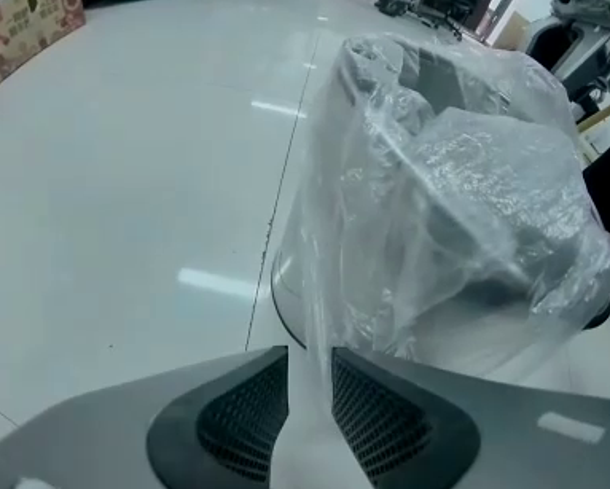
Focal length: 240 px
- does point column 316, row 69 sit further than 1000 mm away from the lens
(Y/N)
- N
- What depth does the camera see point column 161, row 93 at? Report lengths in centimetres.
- 49 cm
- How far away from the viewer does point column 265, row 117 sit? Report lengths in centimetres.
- 52 cm
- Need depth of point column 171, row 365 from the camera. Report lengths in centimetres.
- 27 cm
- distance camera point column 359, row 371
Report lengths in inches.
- 3 in
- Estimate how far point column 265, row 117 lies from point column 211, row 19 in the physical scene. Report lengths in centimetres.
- 84 cm
